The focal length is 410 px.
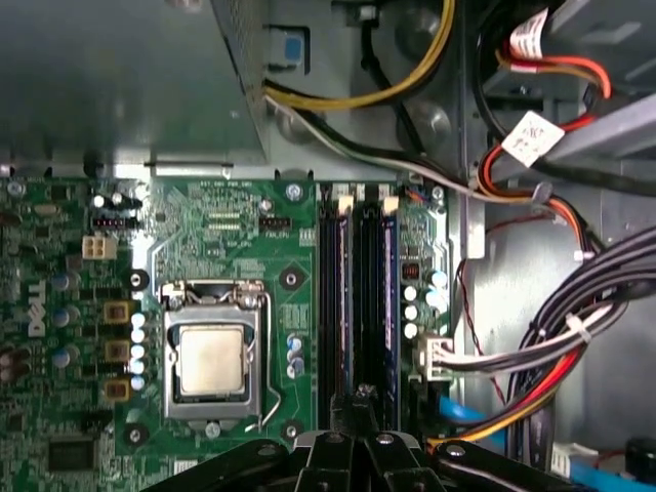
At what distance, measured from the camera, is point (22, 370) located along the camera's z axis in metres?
0.188

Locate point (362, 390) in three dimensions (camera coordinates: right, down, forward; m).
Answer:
(0.017, 0.067, 0.197)

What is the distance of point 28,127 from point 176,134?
5.2 cm

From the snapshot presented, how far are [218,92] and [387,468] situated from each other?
0.108 meters

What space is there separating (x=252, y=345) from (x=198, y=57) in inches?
5.28

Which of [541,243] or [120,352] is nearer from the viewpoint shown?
[120,352]

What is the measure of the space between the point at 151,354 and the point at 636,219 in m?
0.222

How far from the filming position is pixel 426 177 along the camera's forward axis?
0.199m

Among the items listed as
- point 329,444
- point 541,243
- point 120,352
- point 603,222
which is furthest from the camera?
point 541,243

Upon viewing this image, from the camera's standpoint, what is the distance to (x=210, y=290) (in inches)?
7.77

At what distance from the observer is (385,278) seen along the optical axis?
0.617 ft

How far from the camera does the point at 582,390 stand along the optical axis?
233mm

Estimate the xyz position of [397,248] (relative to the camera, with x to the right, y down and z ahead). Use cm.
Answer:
(3.2, -0.1, 18.6)

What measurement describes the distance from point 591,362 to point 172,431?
0.765 ft

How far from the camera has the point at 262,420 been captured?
0.197 m

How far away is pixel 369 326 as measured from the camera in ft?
0.650

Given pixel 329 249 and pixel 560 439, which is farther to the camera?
pixel 560 439

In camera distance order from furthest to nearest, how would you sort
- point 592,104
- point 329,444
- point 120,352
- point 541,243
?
point 541,243, point 120,352, point 592,104, point 329,444

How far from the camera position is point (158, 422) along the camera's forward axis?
0.640 feet

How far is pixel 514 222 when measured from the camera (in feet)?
0.728

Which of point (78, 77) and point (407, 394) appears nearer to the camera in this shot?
point (78, 77)

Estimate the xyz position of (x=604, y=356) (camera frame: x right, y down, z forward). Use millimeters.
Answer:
(162, 61, 234)

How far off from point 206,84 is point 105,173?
0.122 meters
